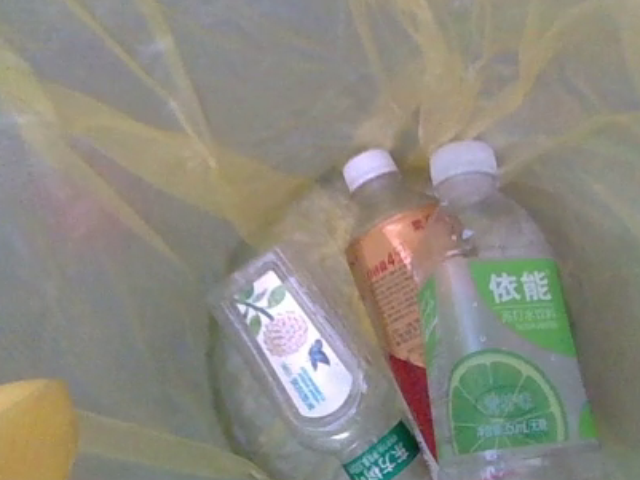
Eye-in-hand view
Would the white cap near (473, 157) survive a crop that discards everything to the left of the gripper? yes
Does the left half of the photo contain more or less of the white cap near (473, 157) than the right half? less
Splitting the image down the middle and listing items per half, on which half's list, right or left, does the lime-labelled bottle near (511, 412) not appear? left
